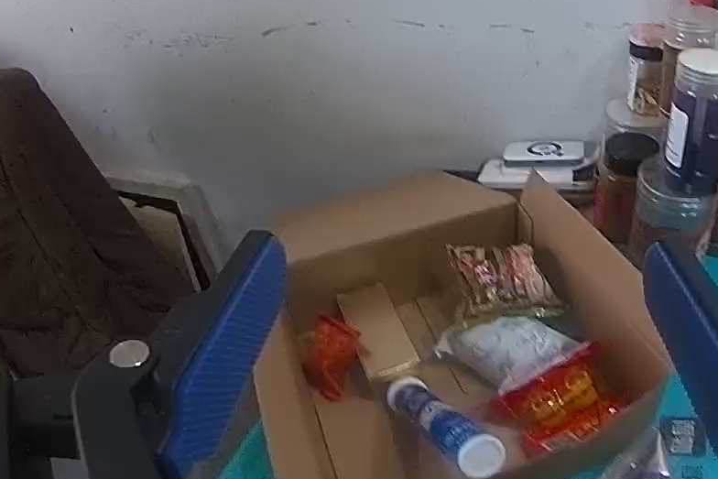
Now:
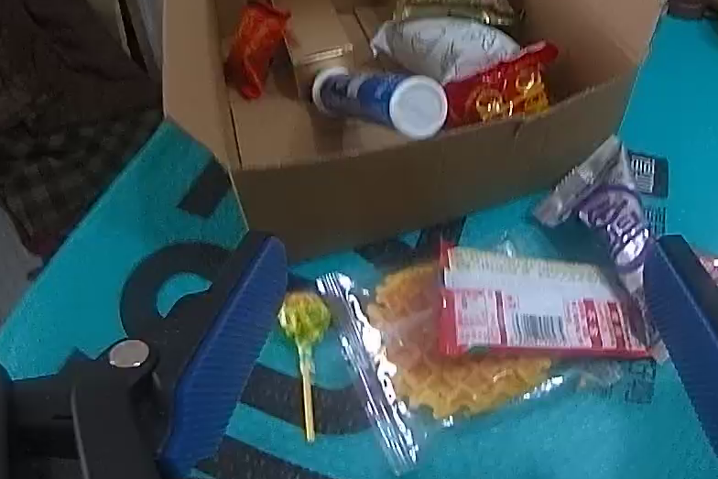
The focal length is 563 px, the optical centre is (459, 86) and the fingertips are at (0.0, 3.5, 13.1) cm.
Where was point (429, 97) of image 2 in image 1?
[490, 450]
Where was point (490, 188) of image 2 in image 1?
[548, 476]
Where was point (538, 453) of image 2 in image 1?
out of view
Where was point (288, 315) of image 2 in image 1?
out of view
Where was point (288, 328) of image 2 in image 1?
out of view
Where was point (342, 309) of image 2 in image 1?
out of view
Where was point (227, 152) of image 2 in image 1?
out of view
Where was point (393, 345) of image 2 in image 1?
out of view
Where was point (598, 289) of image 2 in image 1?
out of view
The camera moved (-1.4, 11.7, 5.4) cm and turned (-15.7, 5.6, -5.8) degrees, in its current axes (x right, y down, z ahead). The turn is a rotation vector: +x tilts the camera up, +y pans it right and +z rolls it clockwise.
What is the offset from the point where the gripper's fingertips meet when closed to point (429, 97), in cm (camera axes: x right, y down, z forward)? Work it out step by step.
Match in image 1: (490, 450)
Lens distortion: too large to triangulate
Estimated depth: about 26.0 cm
Right of the camera = (x - centre x) * depth / focal length = (429 - 459) * 26.0 / 563 = -1.4 cm
Down from the camera = (y - centre y) * depth / focal length = (97 - 86) * 26.0 / 563 = 0.5 cm
Offset = (right, down, depth) - fingertips = (-1.4, 0.5, 26.0) - (0.0, 3.5, 13.1) = (-1.4, -3.0, 12.9) cm
Would closing now pinch that exact spot? no
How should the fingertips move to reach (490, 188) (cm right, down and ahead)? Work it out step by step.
Match in image 1: (548, 476)
Lens distortion: too large to triangulate
Estimated depth: about 31.9 cm
Right of the camera = (x - centre x) * depth / focal length = (490 - 459) * 31.9 / 563 = 1.8 cm
Down from the camera = (y - centre y) * depth / focal length = (188 - 86) * 31.9 / 563 = 5.8 cm
Offset = (right, down, depth) - fingertips = (1.8, 5.8, 31.9) - (0.0, 3.5, 13.1) = (1.8, 2.3, 18.8) cm
Would closing now pinch that exact spot? no
